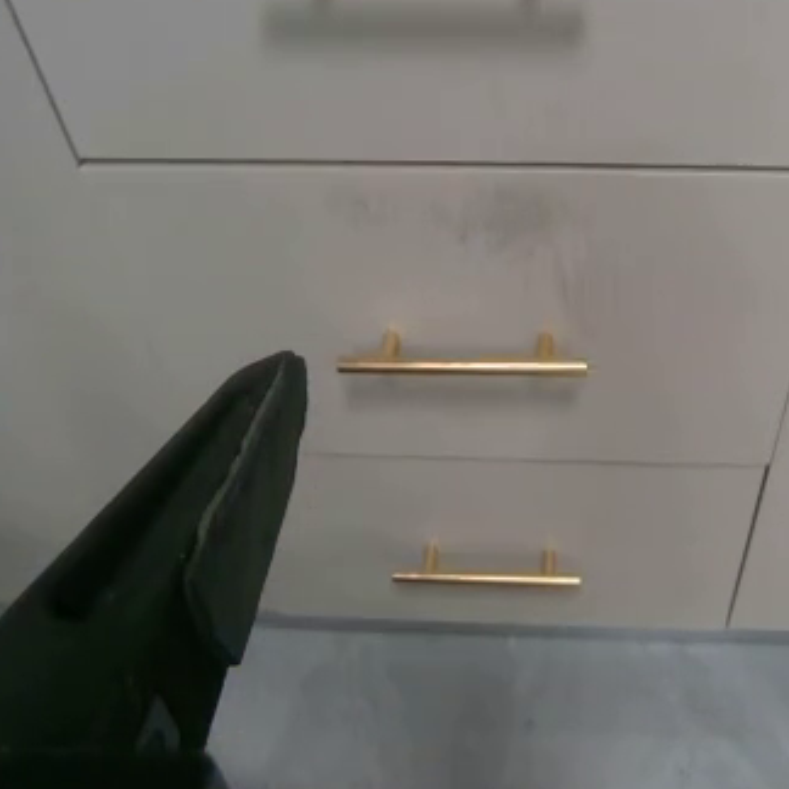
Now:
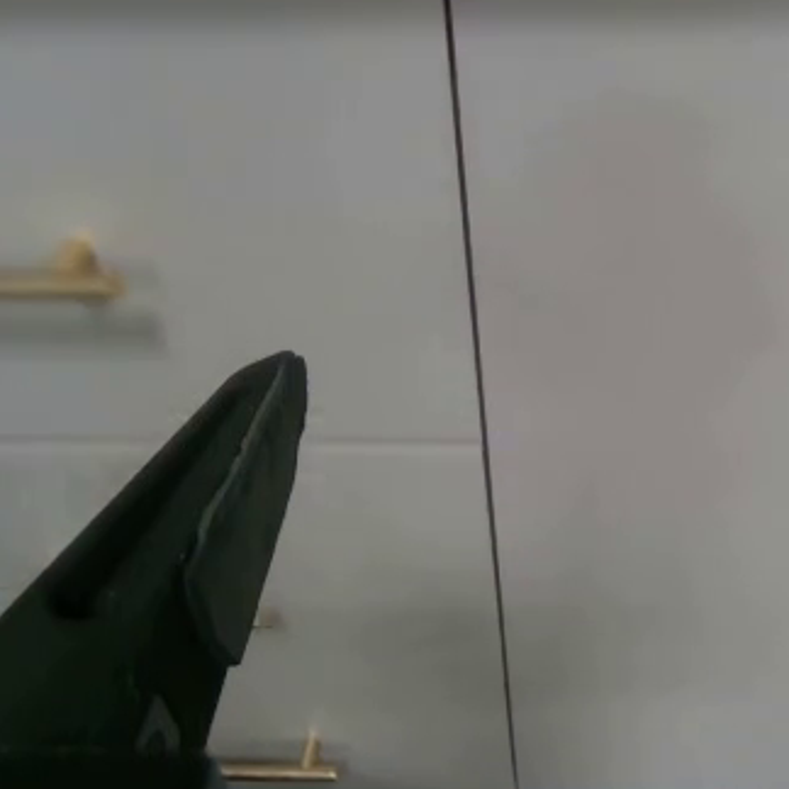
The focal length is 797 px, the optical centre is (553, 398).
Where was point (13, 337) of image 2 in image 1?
[448, 35]
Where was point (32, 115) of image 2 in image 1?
out of view
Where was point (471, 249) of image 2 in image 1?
out of view
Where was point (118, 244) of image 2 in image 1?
out of view
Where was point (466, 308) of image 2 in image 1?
out of view
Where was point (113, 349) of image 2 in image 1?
[536, 51]
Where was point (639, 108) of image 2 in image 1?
out of view
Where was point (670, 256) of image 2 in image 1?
out of view
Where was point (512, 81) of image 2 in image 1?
out of view
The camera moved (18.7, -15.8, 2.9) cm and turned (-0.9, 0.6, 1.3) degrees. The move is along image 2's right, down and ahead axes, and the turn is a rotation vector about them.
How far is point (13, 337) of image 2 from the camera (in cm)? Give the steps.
Match in image 1: (448, 35)
Lens distortion: small
With the camera's turn undone = (448, 35) rotated by (0.9, -0.6, -1.3) degrees = (430, 22)
Disparity in x = 430 - 13 = 417 px
Pixels from centre = 430 - 553 = -123 px
Depth = (focal length * move right - pixels from centre * move ahead) / disparity = (797 * 18.7 - (-123) * 2.9) / 417 = (14903.9 - (-356.7)) / 417 = 15260.6 / 417 = 36.6 cm
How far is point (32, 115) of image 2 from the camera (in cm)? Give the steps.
Match in image 1: out of view, so can't triangulate
Depth by eye ~ 28.2 cm
